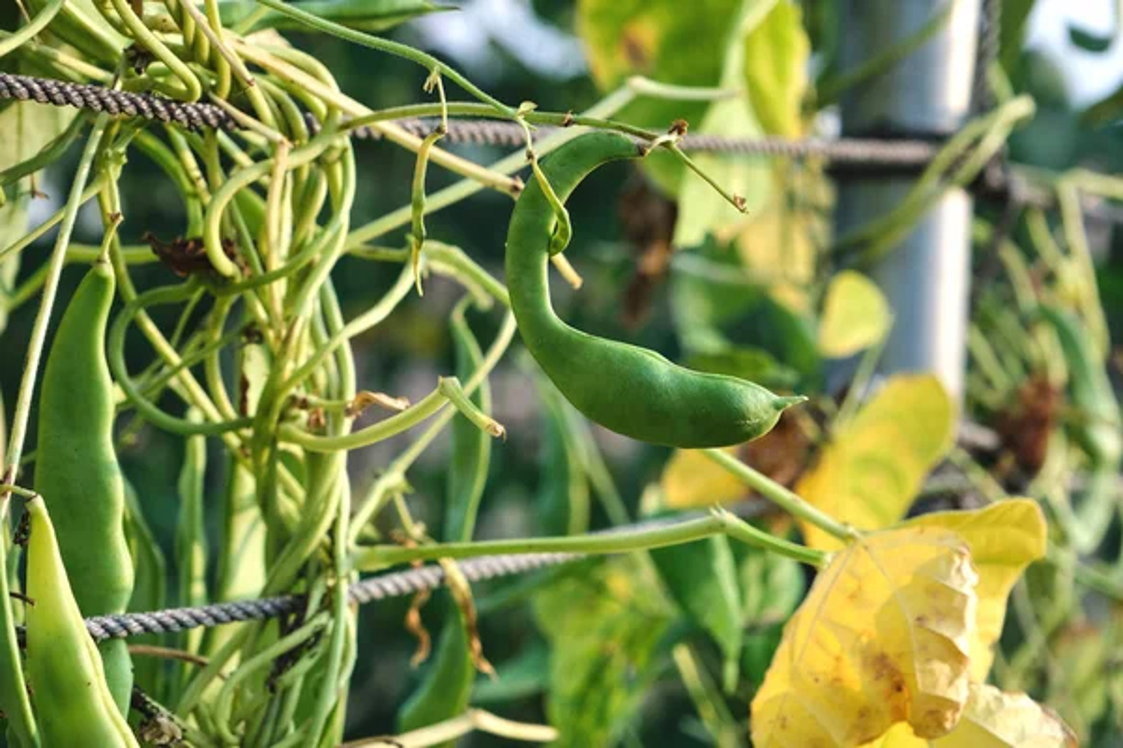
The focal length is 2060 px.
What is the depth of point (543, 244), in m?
0.445
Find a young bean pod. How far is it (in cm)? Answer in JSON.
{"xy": [88, 468], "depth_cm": 46.0}
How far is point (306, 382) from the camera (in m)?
0.512
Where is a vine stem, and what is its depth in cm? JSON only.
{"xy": [599, 543], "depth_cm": 51.1}
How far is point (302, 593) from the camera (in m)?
0.502
